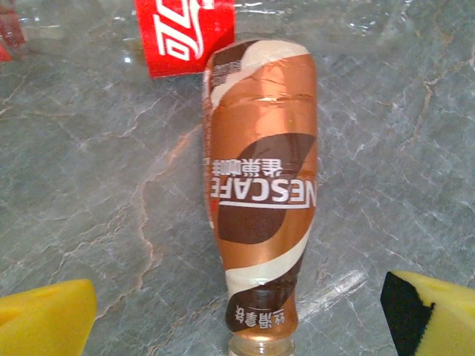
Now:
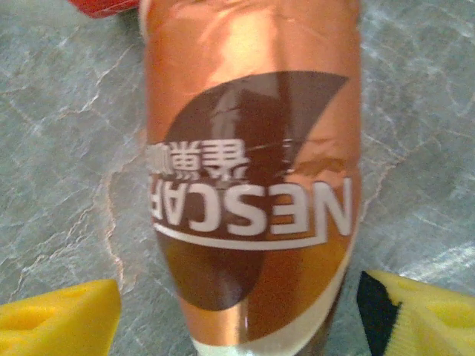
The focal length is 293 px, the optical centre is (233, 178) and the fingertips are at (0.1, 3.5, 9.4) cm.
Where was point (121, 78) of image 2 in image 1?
[154, 116]
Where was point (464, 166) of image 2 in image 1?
[354, 186]
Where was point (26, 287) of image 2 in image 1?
[67, 268]
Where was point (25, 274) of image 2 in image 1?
[67, 257]
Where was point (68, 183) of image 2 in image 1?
[109, 187]
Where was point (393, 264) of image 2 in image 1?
[323, 239]
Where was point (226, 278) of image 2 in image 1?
[267, 224]
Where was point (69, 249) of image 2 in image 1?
[108, 237]
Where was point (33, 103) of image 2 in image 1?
[81, 126]
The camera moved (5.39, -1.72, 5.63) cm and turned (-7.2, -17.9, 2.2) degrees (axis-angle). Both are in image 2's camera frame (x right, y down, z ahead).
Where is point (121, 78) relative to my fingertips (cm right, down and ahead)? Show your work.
Same point in image 1: (154, 116)
Lens distortion: small
Without the rotation = (154, 116) rotated by (7.2, 17.9, -2.2) degrees = (243, 80)
Shift in x = 243 - 121 = 122 px
Pixels from centre = 243 - 233 = 10 px
Depth = (focal length * move right - pixels from centre * move ahead) / shift = (293 * 5.39 - 10 * 5.63) / 122 = (1579.27 - 56.3) / 122 = 1522.97 / 122 = 12.5 cm
Right of the camera = (x - centre x) * depth / focal length = (121 - 233) * 12.5 / 293 = -4.8 cm
Down from the camera = (y - centre y) * depth / focal length = (78 - 178) * 12.5 / 293 = -4.3 cm
From the fingertips = (right, down, depth) - fingertips = (-4.8, -4.3, 12.5) - (0.1, 3.5, 9.4) = (-4.9, -7.8, 3.1) cm
Between the fingers? no
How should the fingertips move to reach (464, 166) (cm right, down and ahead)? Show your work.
Same point in image 1: (354, 186)
Lens distortion: small
Without the rotation = (354, 186) rotated by (7.2, 17.9, -2.2) degrees = (483, 139)
Shift in y = 139 - 166 = -27 px
Pixels from centre = 139 - 178 = -39 px
Depth = (focal length * move down - pixels from centre * move ahead) / shift = (293 * (-1.72) - (-39) * 5.63) / (-27) = (-503.96 - (-219.57)) / (-27) = -284.39 / (-27) = 10.5 cm
Right of the camera = (x - centre x) * depth / focal length = (464 - 233) * 10.5 / 293 = 8.3 cm
Down from the camera = (y - centre y) * depth / focal length = (166 - 178) * 10.5 / 293 = -0.4 cm
From the fingertips = (right, down, depth) - fingertips = (8.3, -0.4, 10.5) - (0.1, 3.5, 9.4) = (8.2, -3.9, 1.1) cm
Between the fingers? no
